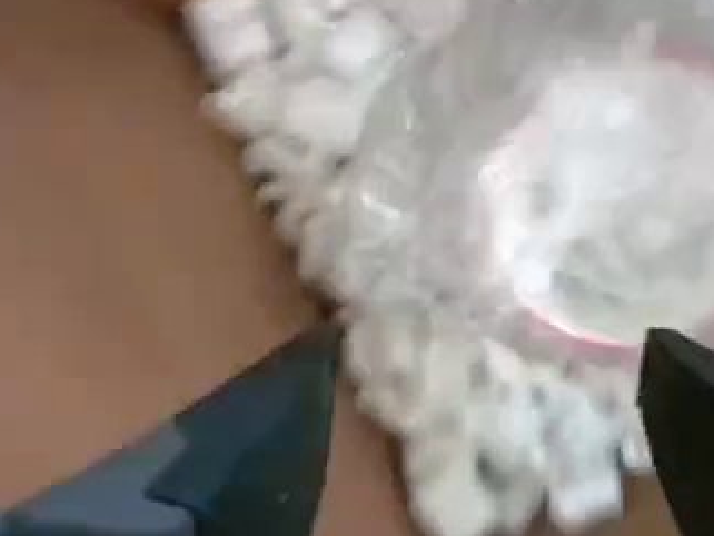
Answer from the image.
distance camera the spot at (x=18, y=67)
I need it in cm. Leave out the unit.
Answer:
18.8
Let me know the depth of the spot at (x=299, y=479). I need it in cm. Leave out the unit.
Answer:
8.7
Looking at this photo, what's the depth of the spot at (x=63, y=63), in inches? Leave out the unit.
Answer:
7.9
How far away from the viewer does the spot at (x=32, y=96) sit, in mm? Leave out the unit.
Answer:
187
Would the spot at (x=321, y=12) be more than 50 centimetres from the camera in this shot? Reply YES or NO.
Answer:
NO.
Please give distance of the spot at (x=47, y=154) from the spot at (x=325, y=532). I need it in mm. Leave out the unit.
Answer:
121
